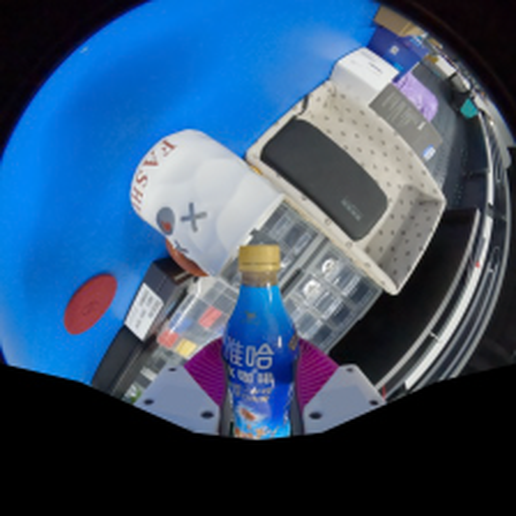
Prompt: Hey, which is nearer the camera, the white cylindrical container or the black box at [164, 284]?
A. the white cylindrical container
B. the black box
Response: A

